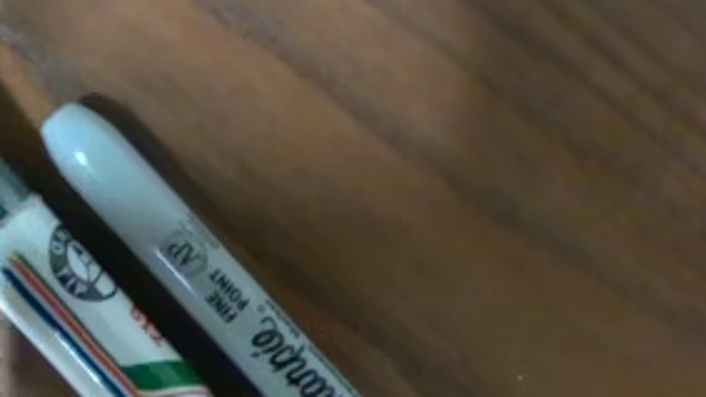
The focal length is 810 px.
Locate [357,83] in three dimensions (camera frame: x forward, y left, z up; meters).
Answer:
(0.138, 0.000, 0.019)

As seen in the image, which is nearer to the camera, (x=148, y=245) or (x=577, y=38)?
(x=148, y=245)

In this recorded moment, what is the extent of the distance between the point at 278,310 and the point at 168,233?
22mm

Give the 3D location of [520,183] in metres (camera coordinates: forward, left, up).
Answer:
(0.150, -0.029, 0.003)

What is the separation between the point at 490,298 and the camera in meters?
0.150

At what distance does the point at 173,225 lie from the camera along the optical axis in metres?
0.121

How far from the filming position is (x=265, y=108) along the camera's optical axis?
133 mm

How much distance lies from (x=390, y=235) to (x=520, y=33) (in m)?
0.042

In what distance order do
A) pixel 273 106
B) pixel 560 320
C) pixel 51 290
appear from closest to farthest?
pixel 51 290 < pixel 273 106 < pixel 560 320

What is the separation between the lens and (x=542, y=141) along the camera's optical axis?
151 mm

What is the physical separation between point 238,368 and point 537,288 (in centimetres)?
5.8

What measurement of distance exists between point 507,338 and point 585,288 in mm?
17

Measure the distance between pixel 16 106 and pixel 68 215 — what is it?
0.019m

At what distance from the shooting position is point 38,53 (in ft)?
0.396

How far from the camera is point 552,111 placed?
15.1cm

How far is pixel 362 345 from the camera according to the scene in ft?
0.469

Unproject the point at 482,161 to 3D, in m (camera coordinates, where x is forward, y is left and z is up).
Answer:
(0.147, -0.022, 0.007)

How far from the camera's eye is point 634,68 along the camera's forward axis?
0.155 m

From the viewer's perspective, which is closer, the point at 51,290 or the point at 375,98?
the point at 51,290

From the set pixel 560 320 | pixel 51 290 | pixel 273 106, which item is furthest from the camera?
pixel 560 320

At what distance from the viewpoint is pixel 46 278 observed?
11.0cm

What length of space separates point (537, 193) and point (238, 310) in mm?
60

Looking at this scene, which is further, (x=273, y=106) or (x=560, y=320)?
(x=560, y=320)
